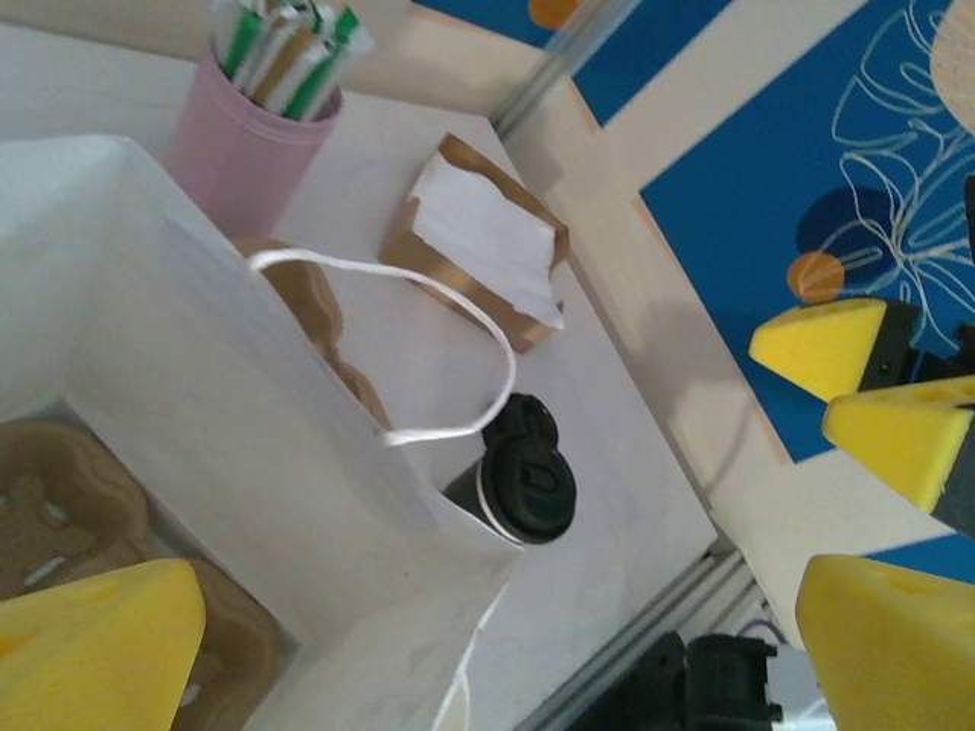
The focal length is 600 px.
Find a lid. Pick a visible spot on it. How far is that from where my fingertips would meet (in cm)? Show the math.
Where the fingertips would meet: pixel (498, 587), depth: about 9.4 cm
Lid: pixel (526, 478), depth: about 45.1 cm
Forward = object depth - fingertip depth = 45.1 - 9.4 = 35.7 cm
Right of the fingertips: about 2.7 cm
Down from the fingertips: about 5.1 cm
Straight-line distance = sqrt(forward^2 + right^2 + down^2) = sqrt(35.7^2 + 2.7^2 + 5.1^2) = 36.2 cm
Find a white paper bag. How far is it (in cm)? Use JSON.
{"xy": [140, 326], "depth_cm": 26.9}
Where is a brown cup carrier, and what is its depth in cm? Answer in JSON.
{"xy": [72, 506], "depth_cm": 35.7}
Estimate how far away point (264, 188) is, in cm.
48.3
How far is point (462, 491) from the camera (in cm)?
47.7
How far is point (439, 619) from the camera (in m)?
0.239
